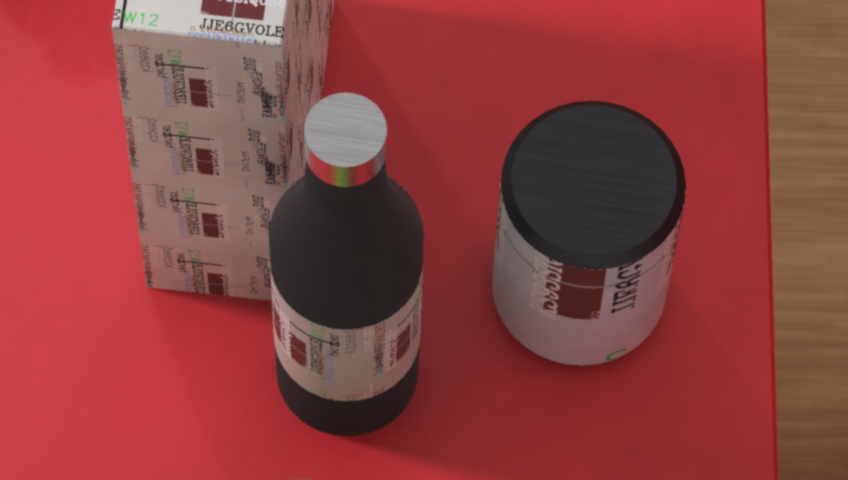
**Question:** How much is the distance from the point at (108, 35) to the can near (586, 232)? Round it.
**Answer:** about 0.3 m

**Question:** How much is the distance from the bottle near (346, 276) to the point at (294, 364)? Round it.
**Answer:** about 0.1 m

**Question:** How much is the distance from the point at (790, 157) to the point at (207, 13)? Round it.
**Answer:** about 1.2 m

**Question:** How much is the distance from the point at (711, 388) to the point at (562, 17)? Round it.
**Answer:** about 0.2 m

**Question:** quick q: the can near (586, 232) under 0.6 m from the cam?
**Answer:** no

